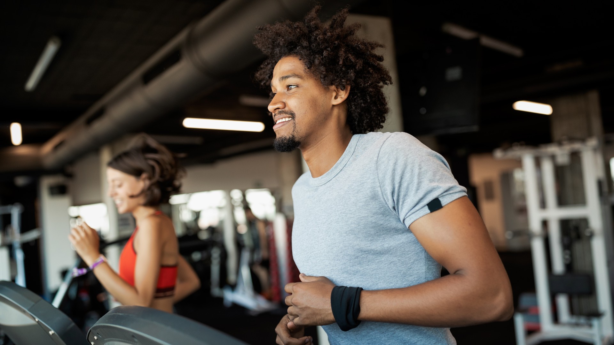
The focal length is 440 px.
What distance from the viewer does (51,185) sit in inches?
394

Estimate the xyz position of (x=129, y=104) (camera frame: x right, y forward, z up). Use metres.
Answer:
(-2.12, 5.26, 0.82)

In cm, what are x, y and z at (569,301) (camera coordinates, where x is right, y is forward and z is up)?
(320, 537, -157)

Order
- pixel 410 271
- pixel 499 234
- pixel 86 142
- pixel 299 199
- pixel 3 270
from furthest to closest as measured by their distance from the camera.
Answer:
1. pixel 499 234
2. pixel 86 142
3. pixel 3 270
4. pixel 299 199
5. pixel 410 271

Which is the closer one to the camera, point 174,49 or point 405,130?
point 405,130

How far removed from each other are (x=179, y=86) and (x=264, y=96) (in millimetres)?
3327

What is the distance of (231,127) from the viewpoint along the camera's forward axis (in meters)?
8.18

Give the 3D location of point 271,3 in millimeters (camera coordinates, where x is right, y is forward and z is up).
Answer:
(-210, 2564, 989)

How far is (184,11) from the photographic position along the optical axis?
4445mm

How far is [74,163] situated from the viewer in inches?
406

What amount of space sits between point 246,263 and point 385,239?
7.43m

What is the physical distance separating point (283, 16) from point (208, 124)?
18.4 feet

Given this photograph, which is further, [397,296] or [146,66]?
[146,66]

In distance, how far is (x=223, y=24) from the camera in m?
3.18

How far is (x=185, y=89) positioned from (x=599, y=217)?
4.17m

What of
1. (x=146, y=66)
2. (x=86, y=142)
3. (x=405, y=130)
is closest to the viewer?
(x=405, y=130)

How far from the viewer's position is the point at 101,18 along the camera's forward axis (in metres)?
4.38

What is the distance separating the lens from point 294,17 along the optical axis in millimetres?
2555

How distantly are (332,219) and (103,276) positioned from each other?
102cm

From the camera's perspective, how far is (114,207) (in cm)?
845

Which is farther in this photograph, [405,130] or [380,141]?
[405,130]

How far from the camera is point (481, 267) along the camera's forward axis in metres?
0.74

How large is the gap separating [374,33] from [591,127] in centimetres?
545
